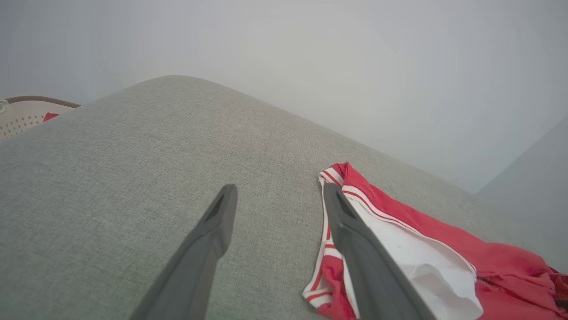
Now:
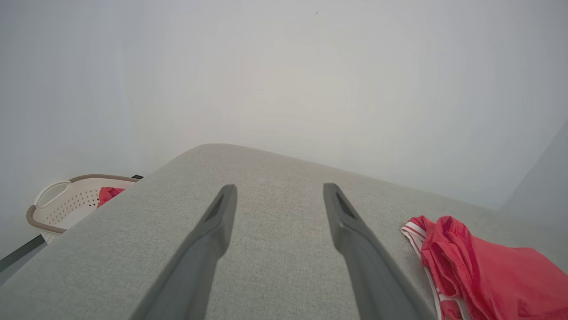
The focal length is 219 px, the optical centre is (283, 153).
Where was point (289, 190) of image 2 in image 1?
[271, 143]
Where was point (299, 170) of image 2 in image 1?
[284, 122]
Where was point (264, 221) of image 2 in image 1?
[235, 174]
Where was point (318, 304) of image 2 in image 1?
[290, 280]
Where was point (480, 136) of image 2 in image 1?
[475, 118]
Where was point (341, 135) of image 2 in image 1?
[335, 93]
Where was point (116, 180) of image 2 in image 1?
[64, 106]
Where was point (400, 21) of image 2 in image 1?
out of view
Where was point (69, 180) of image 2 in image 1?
[6, 100]
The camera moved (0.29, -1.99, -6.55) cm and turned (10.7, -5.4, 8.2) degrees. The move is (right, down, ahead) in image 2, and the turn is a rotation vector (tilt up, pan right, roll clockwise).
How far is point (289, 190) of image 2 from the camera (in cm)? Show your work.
In image 1: (271, 143)
Lens distortion: small
With the camera's turn undone = (271, 143) rotated by (-10.7, 5.4, -8.2) degrees = (293, 184)
Parallax in y = 184 − 190 = -6 px, too small to triangulate
Depth by eye ≈ 38.0 cm
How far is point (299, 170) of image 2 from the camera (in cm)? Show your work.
In image 1: (284, 122)
Lens distortion: small
With the camera's turn undone = (284, 122) rotated by (-10.7, 5.4, -8.2) degrees = (303, 162)
Parallax in y = 162 − 170 = -8 px, too small to triangulate
Depth by eye ≈ 44.6 cm
